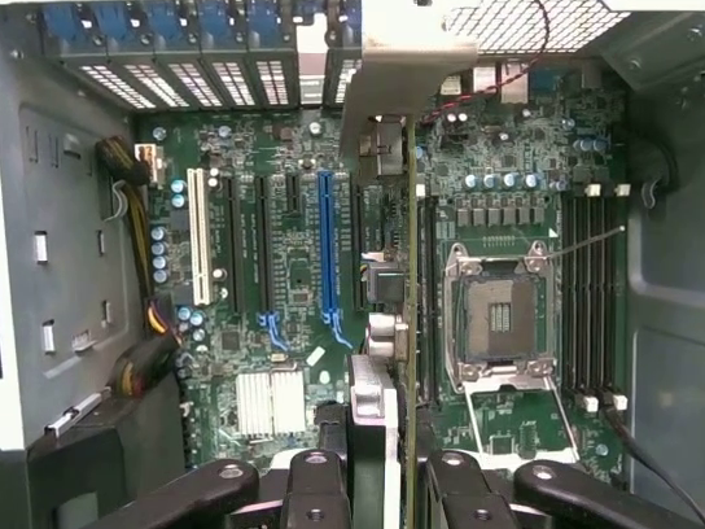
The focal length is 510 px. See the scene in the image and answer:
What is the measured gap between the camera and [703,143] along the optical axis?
0.287 m

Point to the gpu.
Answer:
[410,275]

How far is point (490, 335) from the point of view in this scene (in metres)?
0.350

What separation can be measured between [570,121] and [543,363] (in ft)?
0.544

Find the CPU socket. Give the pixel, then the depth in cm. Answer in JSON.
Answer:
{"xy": [494, 319], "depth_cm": 34.9}

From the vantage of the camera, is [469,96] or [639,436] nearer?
[469,96]

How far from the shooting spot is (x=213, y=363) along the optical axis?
337mm

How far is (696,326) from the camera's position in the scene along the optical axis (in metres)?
0.297

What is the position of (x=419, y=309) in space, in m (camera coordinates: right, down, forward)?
(0.045, 0.030, 0.345)

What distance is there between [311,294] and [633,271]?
222mm

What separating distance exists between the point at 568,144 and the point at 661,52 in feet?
0.303

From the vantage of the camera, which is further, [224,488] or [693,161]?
[693,161]

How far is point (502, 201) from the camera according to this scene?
34.5 centimetres

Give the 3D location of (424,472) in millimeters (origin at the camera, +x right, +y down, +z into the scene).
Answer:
(16, 46, 112)

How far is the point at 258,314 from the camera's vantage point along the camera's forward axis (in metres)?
0.335

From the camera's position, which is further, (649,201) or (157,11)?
(649,201)

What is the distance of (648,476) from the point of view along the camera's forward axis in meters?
0.344

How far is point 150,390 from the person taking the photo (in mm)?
274

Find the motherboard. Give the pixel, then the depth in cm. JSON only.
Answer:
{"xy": [255, 340], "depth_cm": 33.9}

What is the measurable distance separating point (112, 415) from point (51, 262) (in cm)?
7.6
